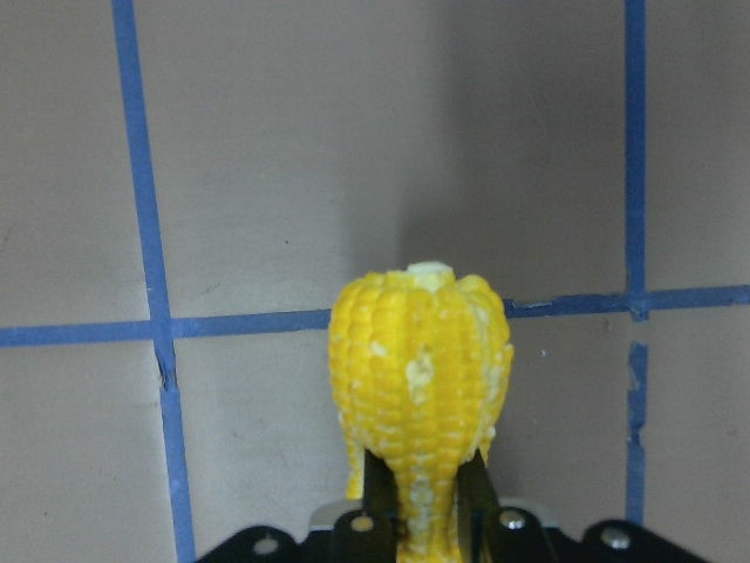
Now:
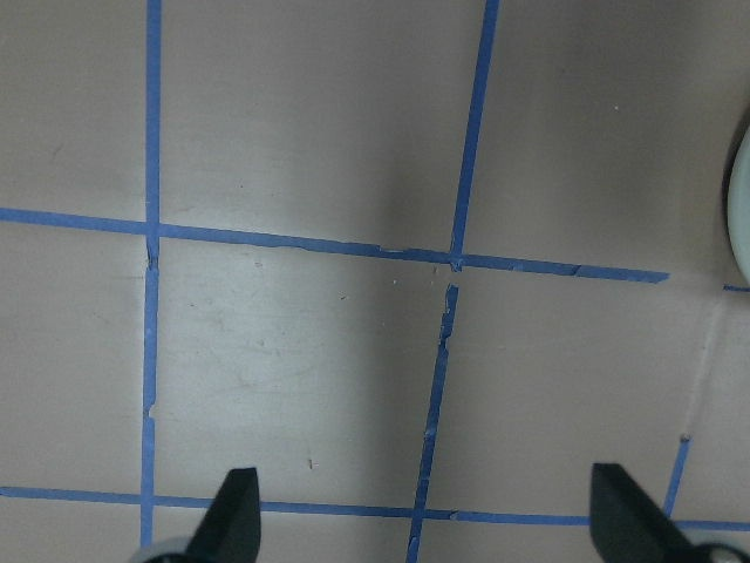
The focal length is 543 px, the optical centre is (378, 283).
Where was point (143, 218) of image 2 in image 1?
[146, 315]
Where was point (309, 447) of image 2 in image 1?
out of view
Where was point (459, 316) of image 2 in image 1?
[655, 391]
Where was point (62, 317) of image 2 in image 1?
[48, 479]
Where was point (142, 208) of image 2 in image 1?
[142, 299]
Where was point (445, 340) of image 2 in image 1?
[638, 433]
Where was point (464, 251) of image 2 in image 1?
[649, 287]
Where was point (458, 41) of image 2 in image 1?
out of view
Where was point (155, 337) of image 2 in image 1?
[187, 491]
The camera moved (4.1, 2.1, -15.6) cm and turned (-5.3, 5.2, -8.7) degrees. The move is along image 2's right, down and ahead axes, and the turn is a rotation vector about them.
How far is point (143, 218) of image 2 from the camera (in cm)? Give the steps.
Same point in image 1: (146, 315)
Lens distortion: small
With the camera's turn undone = (146, 315) rotated by (5.3, -5.2, 8.7) degrees = (86, 224)
Disparity in x = 86 - 143 = -57 px
Pixels from centre = 86 - 378 = -292 px
Depth = (focal length · move right - pixels from centre · move ahead) / disparity = (543 · 4.1 - (-292) · (-15.6)) / (-57) = (2226.3 - 4555.2) / (-57) = -2328.9 / (-57) = 40.9 cm
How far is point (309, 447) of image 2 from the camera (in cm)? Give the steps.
Same point in image 1: out of view, so can't triangulate
Depth by eye ≈ 47.0 cm
